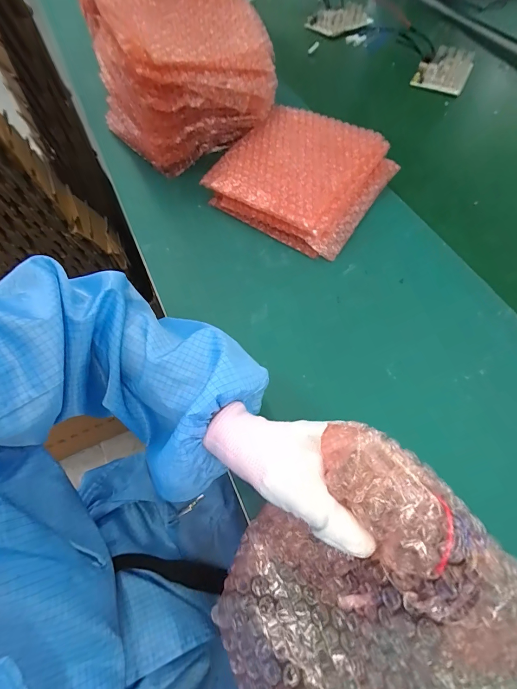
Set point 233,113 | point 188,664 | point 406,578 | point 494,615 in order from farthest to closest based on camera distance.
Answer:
point 233,113, point 188,664, point 406,578, point 494,615

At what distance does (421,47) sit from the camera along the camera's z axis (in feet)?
2.07

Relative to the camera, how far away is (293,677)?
0.19 m

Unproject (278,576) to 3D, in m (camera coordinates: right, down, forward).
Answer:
(0.013, 0.158, 0.226)

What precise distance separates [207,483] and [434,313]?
0.30 m

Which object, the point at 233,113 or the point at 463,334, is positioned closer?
the point at 463,334

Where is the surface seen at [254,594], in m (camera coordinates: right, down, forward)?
(-0.003, 0.166, 0.220)

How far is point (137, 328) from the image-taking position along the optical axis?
0.930 ft

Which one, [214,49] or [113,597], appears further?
[214,49]

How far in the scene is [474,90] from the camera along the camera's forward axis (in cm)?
61.5

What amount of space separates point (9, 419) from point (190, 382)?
4.54 inches

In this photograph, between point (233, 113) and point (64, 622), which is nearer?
point (64, 622)

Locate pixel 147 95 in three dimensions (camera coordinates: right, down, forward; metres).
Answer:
(-0.129, -0.288, 0.384)

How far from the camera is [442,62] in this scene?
24.92 inches

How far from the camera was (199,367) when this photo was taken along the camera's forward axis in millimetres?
256

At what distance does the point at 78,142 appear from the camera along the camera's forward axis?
0.69 meters

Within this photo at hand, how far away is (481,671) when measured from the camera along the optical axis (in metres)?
0.16

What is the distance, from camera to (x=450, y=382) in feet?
1.12

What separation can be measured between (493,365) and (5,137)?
76.2 centimetres

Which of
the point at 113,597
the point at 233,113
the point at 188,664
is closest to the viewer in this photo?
the point at 113,597

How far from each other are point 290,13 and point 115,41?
664 millimetres

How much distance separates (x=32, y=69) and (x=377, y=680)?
915 mm

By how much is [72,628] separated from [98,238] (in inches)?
28.02
